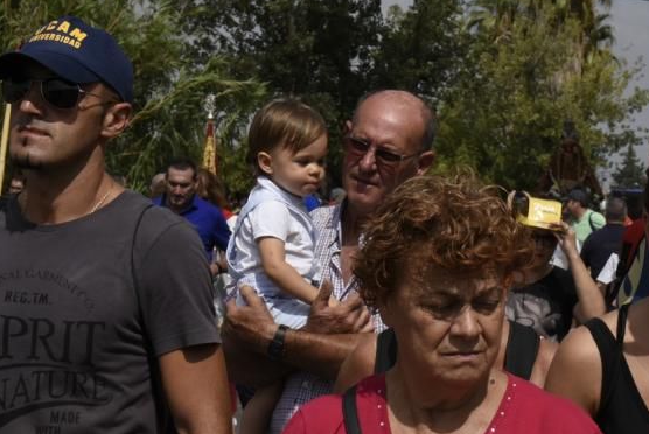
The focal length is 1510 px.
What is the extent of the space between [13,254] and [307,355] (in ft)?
3.13

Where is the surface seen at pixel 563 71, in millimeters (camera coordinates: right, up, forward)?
(8804, 5362, 55498)

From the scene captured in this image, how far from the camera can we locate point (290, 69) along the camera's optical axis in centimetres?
4640

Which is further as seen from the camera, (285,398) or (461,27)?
(461,27)

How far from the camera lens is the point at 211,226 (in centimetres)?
1142

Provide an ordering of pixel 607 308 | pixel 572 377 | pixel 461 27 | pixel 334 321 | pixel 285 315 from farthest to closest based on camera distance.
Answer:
pixel 461 27 → pixel 607 308 → pixel 285 315 → pixel 334 321 → pixel 572 377

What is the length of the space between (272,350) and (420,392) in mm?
1532

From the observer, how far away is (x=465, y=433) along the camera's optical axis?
2.59 m

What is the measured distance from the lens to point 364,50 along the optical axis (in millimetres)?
47836

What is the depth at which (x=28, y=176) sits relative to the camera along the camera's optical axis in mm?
3422

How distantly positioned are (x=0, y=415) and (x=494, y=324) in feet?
4.01

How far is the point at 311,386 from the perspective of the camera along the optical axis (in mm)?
4242

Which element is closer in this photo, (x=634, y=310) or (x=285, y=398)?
(x=634, y=310)

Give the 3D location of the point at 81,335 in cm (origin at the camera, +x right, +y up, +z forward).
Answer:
(-52, -25, 324)

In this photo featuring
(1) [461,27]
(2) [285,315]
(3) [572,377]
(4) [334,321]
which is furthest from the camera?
(1) [461,27]

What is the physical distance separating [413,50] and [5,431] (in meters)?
44.7

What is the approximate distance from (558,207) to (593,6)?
6031cm

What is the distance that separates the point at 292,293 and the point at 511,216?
6.91ft

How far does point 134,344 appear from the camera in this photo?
10.8 ft

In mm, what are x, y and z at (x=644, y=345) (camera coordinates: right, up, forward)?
(668, -269, 3110)

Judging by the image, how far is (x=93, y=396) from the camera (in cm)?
326

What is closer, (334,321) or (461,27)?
(334,321)

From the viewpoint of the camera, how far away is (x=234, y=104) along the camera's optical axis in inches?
1272
